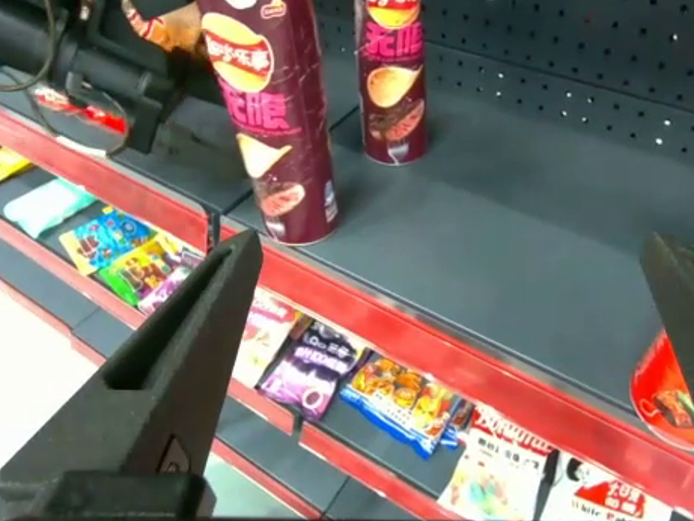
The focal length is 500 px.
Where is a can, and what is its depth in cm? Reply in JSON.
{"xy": [256, 23], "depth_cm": 27.2}
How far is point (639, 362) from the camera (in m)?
0.33
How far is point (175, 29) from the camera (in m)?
0.51
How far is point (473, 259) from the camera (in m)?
0.39
